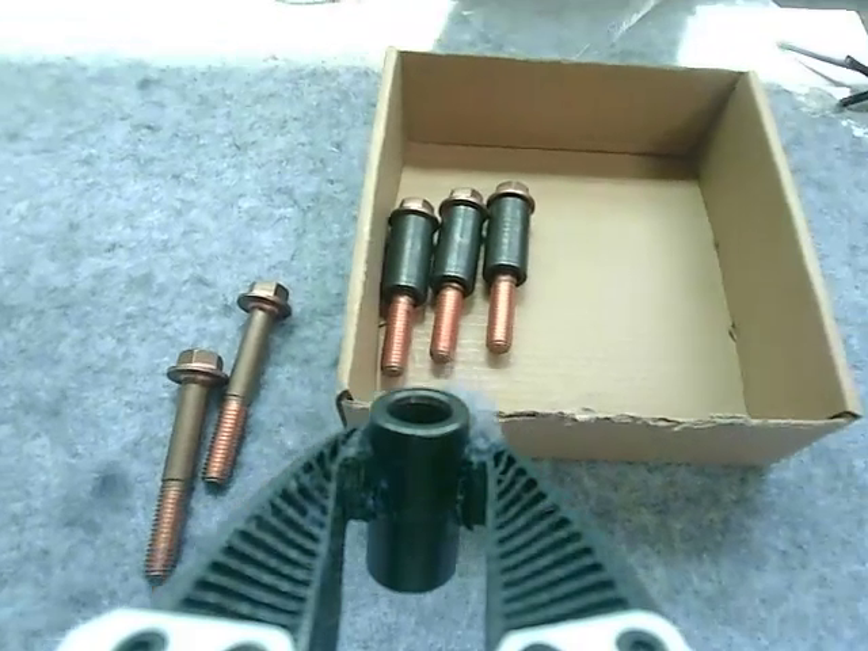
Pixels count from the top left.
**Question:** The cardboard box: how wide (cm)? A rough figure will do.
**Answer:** approximately 15 cm

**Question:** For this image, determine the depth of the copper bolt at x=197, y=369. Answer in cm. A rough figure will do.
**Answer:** approximately 21 cm

